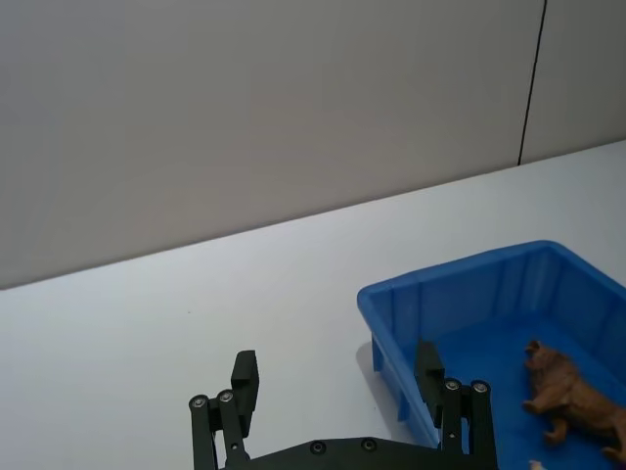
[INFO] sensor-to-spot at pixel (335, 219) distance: 20.7in.
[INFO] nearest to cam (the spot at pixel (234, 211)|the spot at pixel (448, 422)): The spot at pixel (448, 422).
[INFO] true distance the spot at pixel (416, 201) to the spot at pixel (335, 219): 4.7in.
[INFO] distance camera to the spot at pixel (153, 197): 18.3in.
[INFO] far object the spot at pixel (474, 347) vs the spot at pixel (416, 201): The spot at pixel (416, 201).
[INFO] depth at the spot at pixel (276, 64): 17.2in.
